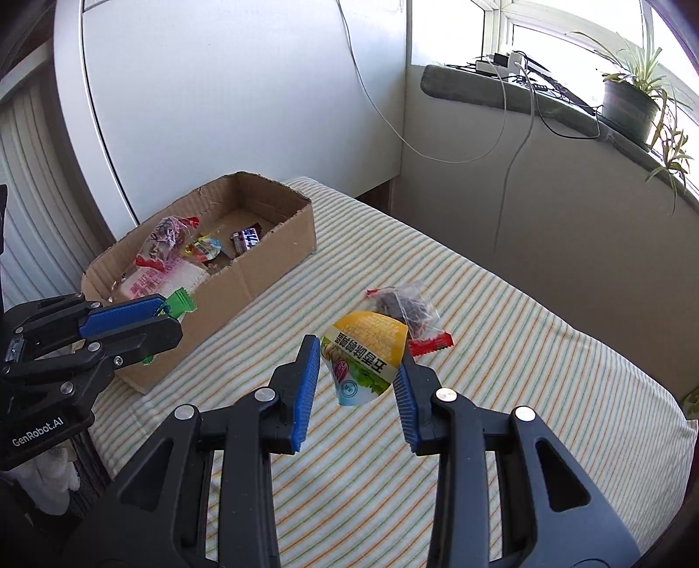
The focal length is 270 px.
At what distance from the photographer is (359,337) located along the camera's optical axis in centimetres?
10.8

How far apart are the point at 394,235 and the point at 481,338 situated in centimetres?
15.8

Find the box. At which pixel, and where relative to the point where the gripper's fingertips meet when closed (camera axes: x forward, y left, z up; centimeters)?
(271, 257), offset (11.4, 7.6, 5.5)

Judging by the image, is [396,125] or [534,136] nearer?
[534,136]

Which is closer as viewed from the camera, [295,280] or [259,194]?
[295,280]

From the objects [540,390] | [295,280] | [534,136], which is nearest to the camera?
[540,390]

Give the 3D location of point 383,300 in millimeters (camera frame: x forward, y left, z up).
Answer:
(232, -28, -20)

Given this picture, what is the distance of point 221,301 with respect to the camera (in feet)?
0.711

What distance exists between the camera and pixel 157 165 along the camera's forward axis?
0.266 metres

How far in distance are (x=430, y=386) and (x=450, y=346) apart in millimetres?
148

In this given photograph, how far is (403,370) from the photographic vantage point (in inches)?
3.72

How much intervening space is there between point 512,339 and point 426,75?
56.0cm

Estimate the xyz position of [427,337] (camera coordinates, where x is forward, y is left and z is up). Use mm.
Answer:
(201, -60, -47)

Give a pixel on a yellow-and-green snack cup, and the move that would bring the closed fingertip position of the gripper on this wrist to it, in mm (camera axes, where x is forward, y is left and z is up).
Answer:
[365, 355], offset (-25, -4, 5)

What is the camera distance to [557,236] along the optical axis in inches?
17.47

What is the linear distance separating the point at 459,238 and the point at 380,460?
600mm

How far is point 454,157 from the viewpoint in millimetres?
540

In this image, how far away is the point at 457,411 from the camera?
2.68 inches

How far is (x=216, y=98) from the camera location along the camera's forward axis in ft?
0.894
